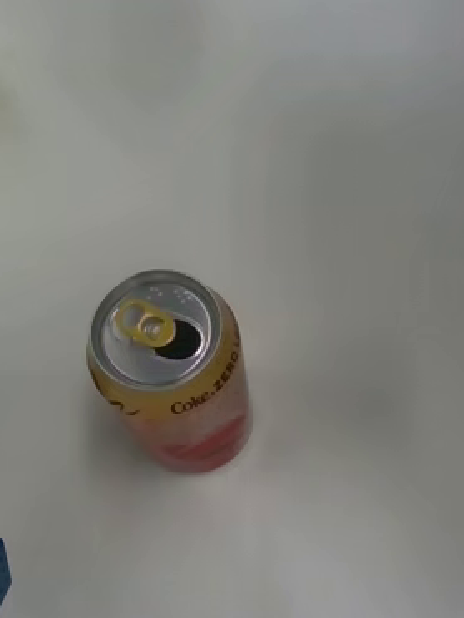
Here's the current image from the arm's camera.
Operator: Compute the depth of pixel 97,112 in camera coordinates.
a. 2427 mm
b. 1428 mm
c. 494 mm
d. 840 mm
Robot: c. 494 mm
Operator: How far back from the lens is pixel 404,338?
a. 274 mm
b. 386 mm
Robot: b. 386 mm
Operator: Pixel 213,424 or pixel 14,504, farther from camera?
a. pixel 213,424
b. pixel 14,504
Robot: b. pixel 14,504
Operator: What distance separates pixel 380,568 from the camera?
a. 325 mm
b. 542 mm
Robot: a. 325 mm
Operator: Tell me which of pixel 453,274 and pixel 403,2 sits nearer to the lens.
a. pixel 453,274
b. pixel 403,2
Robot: a. pixel 453,274
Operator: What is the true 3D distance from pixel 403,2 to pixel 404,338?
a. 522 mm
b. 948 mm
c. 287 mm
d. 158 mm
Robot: c. 287 mm
